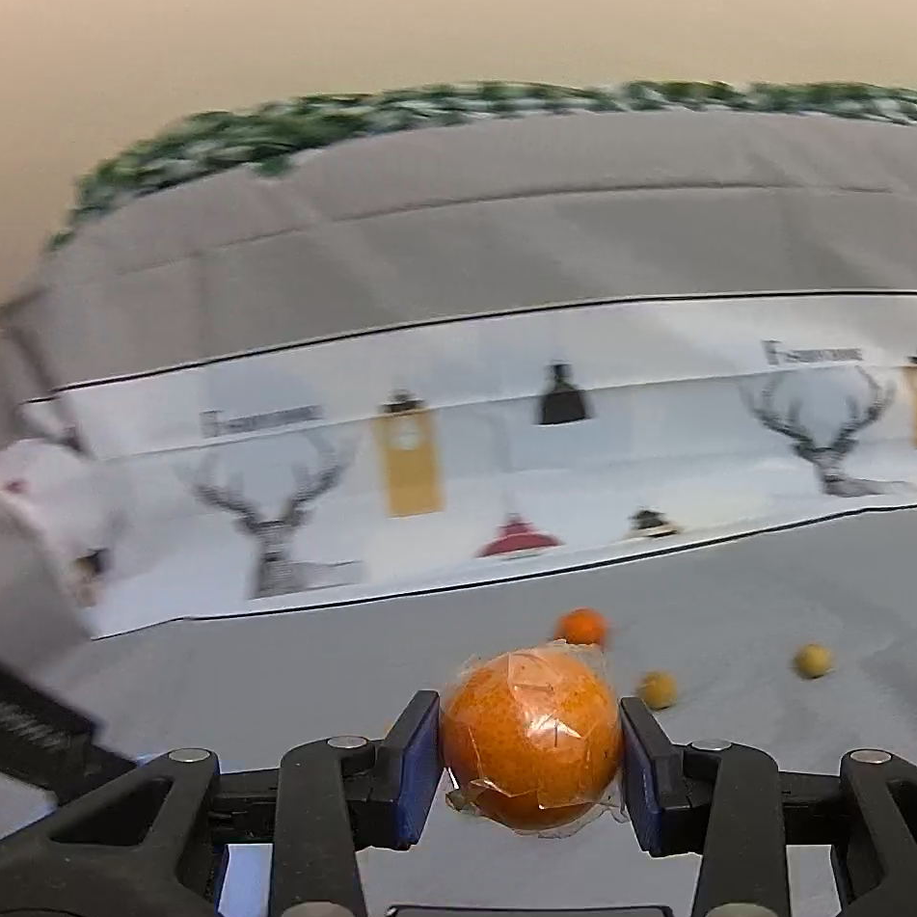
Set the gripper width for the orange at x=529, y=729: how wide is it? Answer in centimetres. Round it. around 3 centimetres
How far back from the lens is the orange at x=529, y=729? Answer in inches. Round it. around 5 inches
